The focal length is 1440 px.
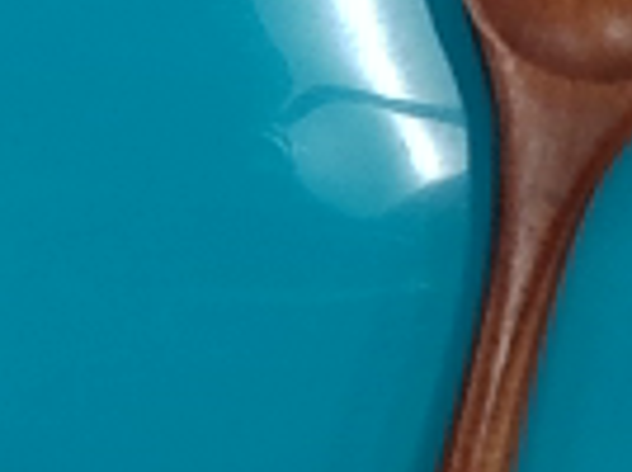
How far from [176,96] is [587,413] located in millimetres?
62

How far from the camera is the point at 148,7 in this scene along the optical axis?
17.8 centimetres

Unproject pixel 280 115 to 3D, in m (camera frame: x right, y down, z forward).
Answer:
(-0.004, -0.015, 0.177)

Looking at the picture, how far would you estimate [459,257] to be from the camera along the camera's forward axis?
177 millimetres

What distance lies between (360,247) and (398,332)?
11 mm

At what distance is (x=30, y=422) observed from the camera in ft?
0.558

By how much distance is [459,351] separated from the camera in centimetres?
17.5

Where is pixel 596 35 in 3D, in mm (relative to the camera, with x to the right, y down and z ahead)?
(31, -22, 169)

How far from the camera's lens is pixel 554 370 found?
0.577 feet

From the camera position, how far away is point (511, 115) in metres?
0.172

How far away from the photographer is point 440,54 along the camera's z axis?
0.590ft

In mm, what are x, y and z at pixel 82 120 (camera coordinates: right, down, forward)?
(-28, -14, 175)

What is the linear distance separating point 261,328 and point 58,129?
0.035 m

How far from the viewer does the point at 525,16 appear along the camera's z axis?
17.0 cm

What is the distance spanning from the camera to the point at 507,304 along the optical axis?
0.553ft
